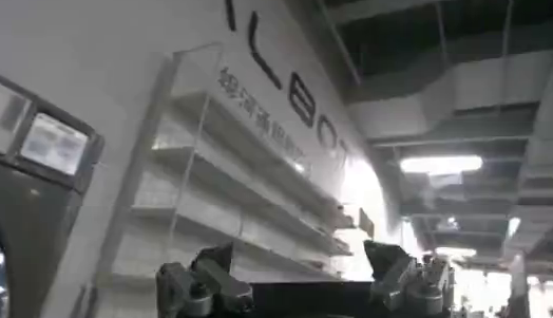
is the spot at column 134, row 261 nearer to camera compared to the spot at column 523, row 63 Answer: yes
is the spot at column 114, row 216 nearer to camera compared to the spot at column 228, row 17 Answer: yes
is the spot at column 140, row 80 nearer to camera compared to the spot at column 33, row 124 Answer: no
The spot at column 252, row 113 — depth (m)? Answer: Its depth is about 2.87 metres.
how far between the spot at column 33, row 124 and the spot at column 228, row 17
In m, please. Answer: 2.26 metres
